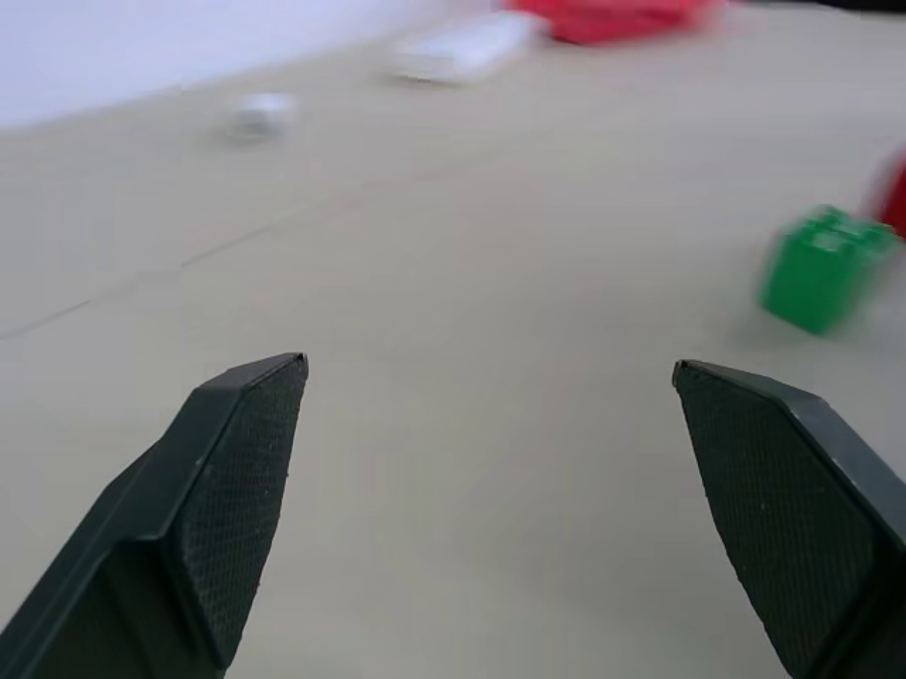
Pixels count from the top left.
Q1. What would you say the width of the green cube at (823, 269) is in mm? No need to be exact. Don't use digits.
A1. Forty-one millimetres.

